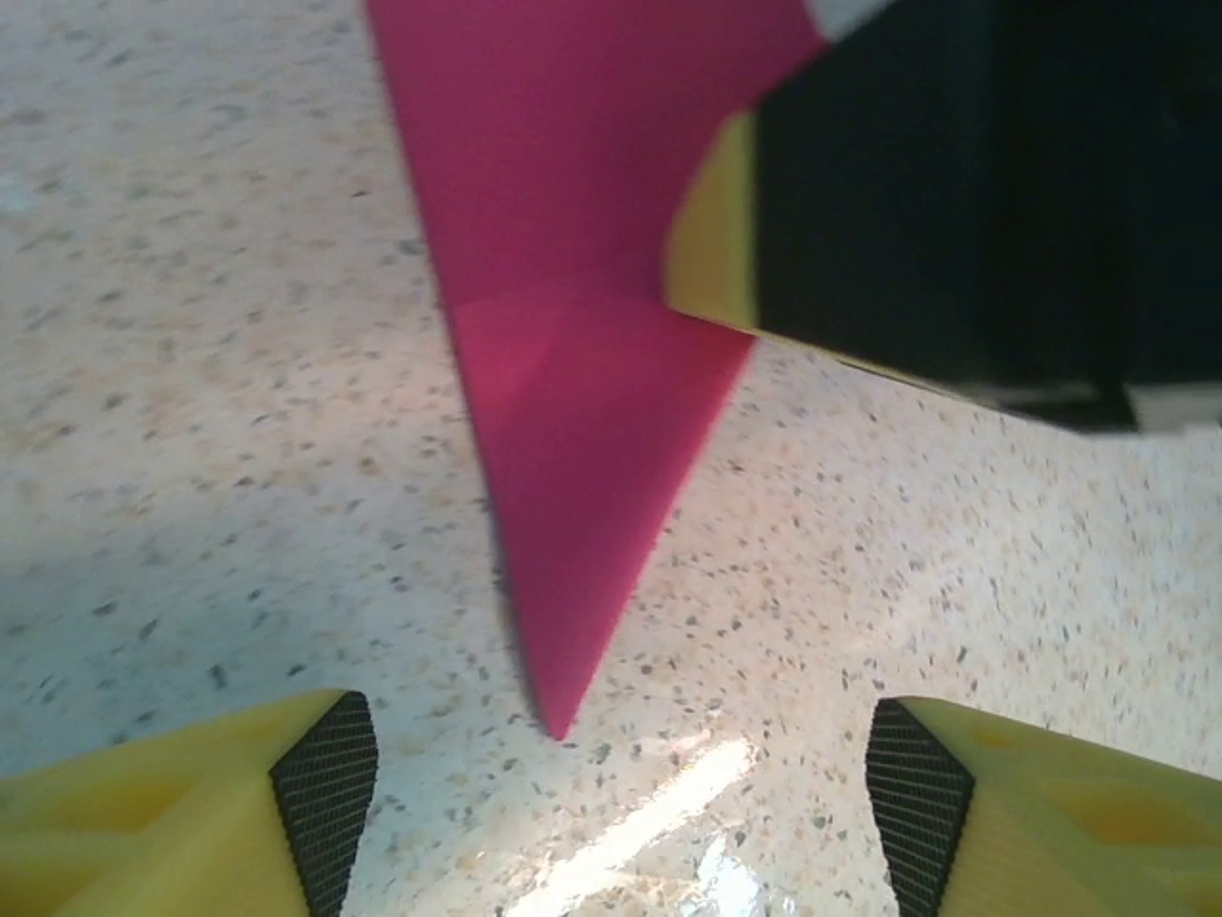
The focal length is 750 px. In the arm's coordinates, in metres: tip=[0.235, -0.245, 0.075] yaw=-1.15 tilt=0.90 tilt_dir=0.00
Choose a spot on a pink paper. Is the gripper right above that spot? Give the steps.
Pink paper: pixel (558, 119)
Spot straight below the gripper: (475, 720)
Offset right in the image ≈ 0.005 m
Offset up in the image ≈ 0.133 m
Image right, in the arm's axes = (cos(yaw), sin(yaw)) = (cos(-1.15), sin(-1.15)) = (0.408, -0.913)
Image up, in the arm's axes = (-sin(yaw), cos(yaw)) = (0.913, 0.408)
Move = offset right · image right + offset up · image up = 0.005 · (0.408, -0.913) + 0.133 · (0.913, 0.408) = (0.123, 0.050) m
Goal = tip + move = (0.235, -0.245) + (0.123, 0.050) = (0.358, -0.195) m
Distance to move = √(0.123² + 0.050²) = 0.133 m
Lined up (within 0.02 m)? 0.133 ≥ 0.02, so no
